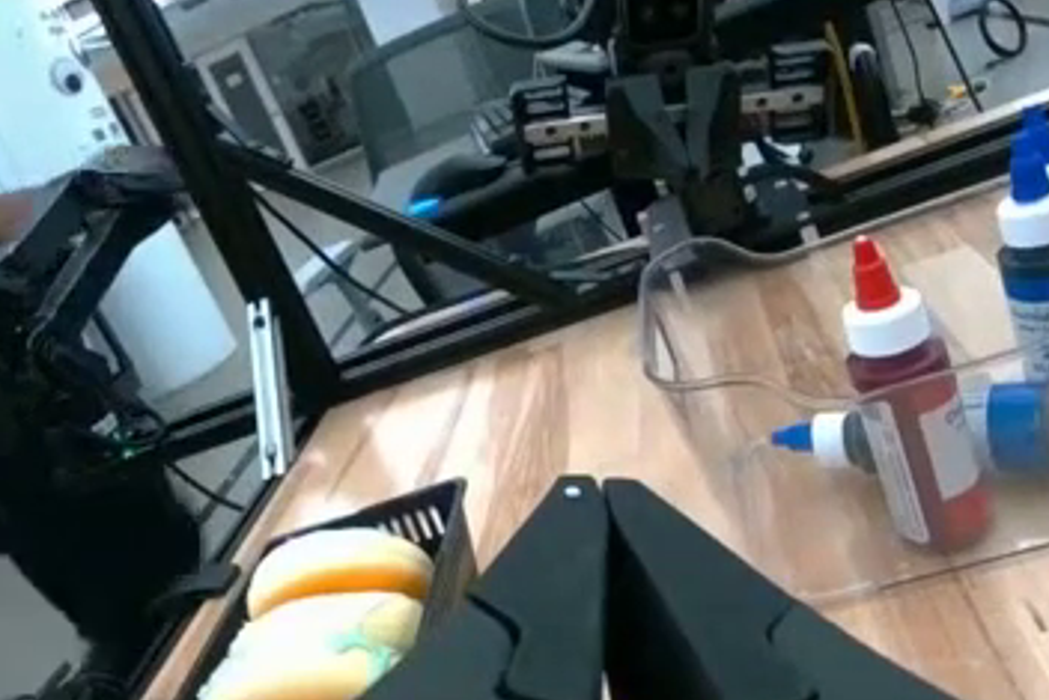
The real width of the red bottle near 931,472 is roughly 3 cm.
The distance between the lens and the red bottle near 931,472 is 35 cm.
